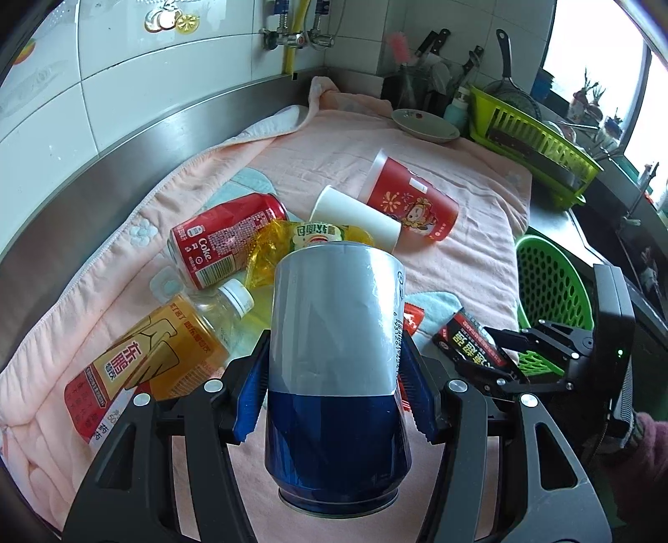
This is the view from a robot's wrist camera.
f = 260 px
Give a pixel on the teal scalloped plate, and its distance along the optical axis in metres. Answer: I don't see a teal scalloped plate.
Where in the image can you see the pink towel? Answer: (459, 259)
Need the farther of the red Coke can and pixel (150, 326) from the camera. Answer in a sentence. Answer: The more distant is the red Coke can.
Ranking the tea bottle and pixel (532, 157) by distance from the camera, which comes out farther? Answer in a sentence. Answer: It would be pixel (532, 157).
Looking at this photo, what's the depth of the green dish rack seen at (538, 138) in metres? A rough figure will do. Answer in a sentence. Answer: It's about 0.41m away.
